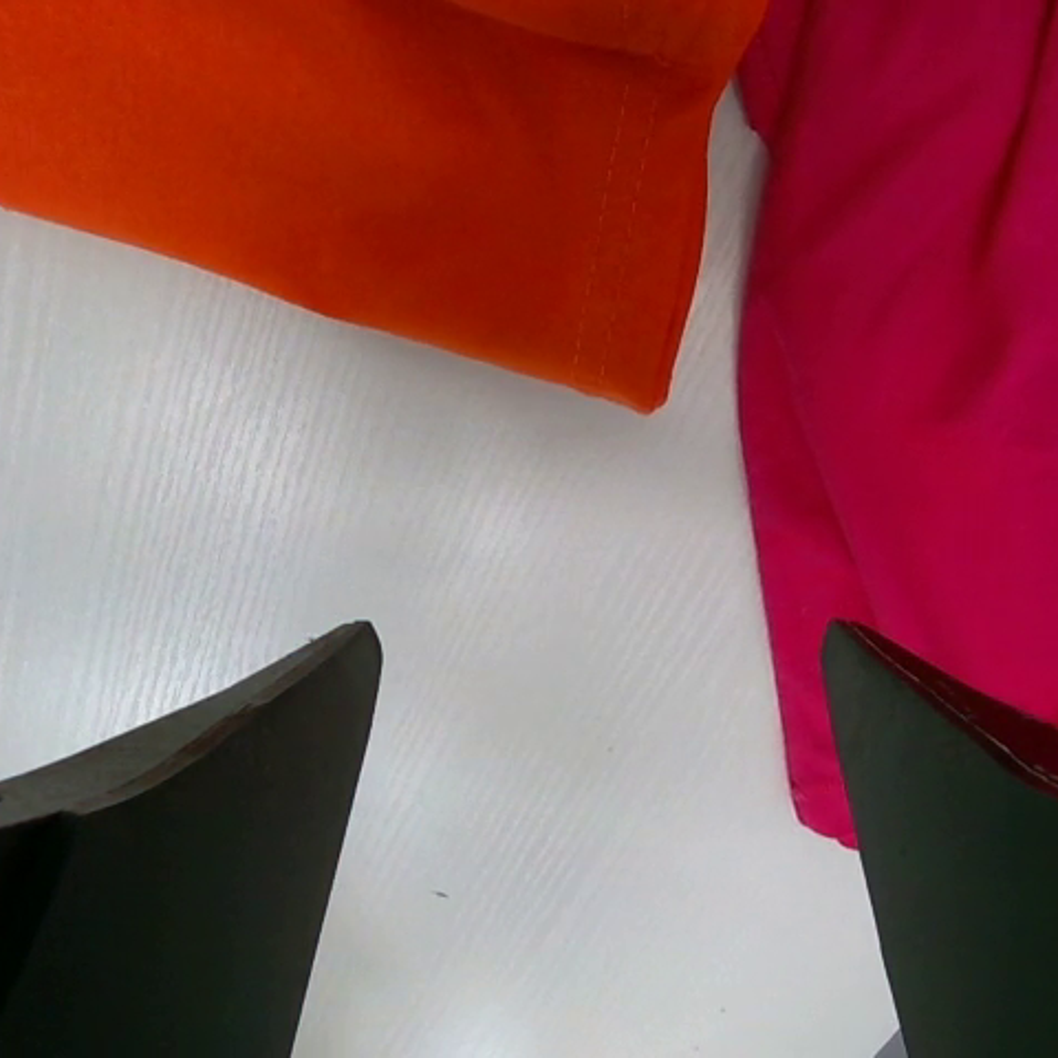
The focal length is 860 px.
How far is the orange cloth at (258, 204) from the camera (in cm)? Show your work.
True size ≈ 14.1 cm
Endpoints: (3, 204), (704, 204)
Size in pixels = 704 - 3 = 701 px
Distance = focal length · true size / size in pixels = 860 · 14.1 / 701 = 17.3 cm
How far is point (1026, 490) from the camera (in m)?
0.225
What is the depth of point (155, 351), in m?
0.199
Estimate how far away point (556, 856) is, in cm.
29.3
